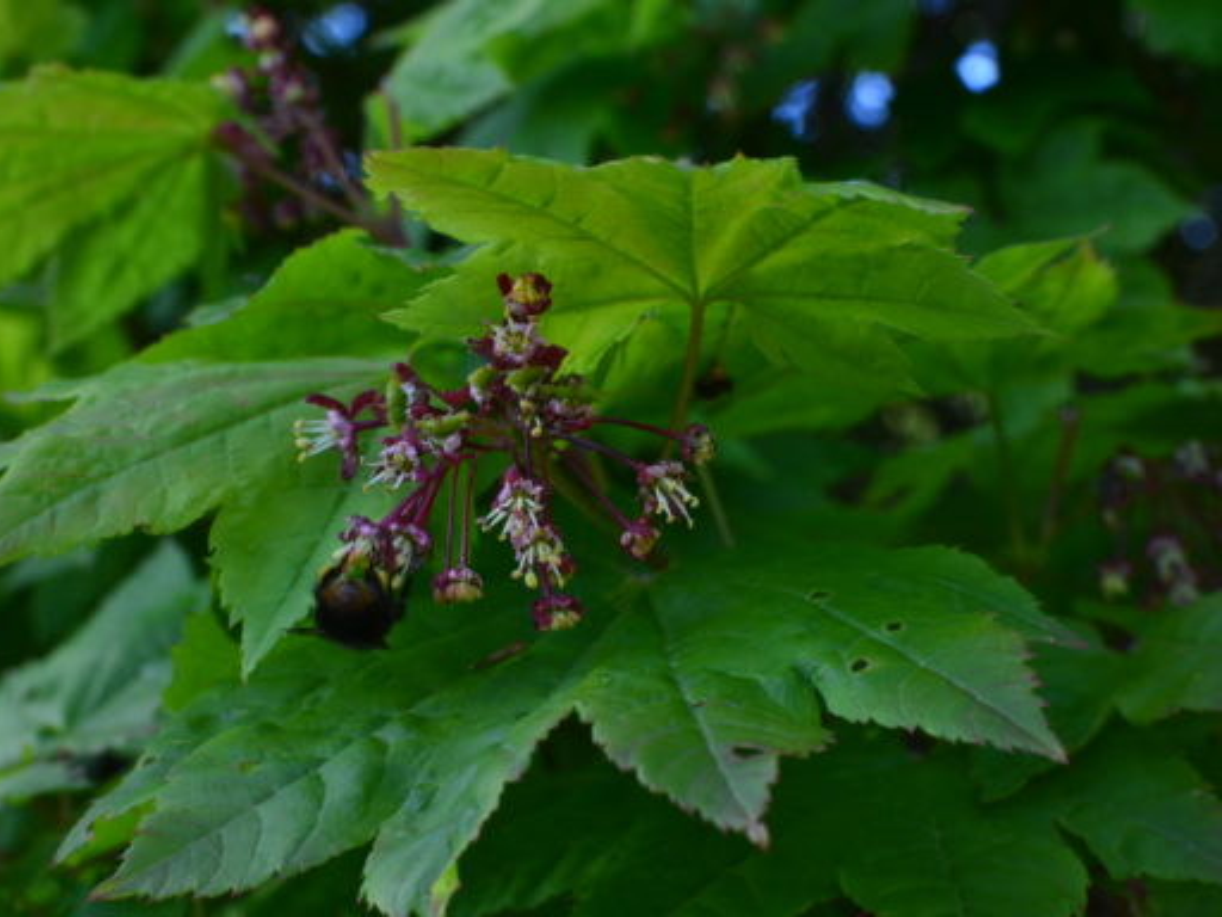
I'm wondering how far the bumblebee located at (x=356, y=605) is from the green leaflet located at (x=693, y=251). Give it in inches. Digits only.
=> 2.4
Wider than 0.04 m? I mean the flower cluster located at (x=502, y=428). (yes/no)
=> Yes
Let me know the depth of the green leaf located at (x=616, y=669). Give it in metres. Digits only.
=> 0.258
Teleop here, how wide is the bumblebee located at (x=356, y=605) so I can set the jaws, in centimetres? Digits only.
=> 1.0
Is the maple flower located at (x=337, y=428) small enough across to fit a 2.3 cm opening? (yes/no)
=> Yes
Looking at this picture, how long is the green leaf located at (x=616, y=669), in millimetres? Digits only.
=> 116
